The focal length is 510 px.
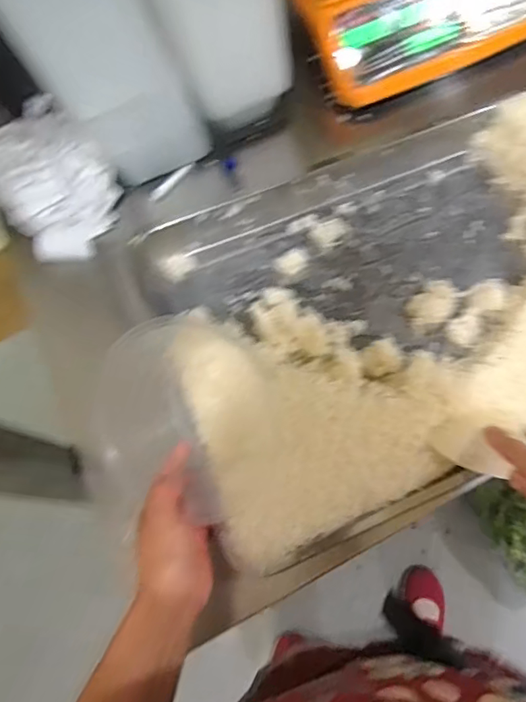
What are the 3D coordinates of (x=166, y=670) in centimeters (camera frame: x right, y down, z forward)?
(-6.7, 23.4, 40.0)

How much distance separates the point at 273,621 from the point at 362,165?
3.547ft

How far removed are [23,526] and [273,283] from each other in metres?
1.303

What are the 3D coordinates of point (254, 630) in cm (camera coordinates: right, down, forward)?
(-0.8, 65.4, 124.3)

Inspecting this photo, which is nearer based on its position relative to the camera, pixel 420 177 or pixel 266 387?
pixel 266 387

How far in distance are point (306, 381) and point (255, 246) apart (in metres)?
0.202

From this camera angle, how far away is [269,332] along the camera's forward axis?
0.571 m

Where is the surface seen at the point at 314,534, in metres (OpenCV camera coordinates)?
(0.051, 0.167, 0.473)

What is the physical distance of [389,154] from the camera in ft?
2.074

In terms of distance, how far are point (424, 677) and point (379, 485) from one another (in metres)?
0.223

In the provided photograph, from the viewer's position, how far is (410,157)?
63.1cm

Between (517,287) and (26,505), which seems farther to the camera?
(26,505)

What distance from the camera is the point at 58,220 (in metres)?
0.648

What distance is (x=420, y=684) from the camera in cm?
25.1

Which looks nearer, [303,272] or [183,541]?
[183,541]

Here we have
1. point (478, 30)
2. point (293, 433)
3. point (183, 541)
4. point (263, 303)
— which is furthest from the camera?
point (478, 30)

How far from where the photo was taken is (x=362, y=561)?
127.9cm

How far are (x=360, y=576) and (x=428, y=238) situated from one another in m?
0.962

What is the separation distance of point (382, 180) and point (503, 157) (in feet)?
0.506

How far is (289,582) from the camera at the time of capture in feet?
1.653

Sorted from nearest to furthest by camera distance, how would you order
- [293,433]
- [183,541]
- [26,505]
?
1. [183,541]
2. [293,433]
3. [26,505]

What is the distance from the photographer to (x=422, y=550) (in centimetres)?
122.2

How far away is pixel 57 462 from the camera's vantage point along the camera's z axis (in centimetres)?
54.0
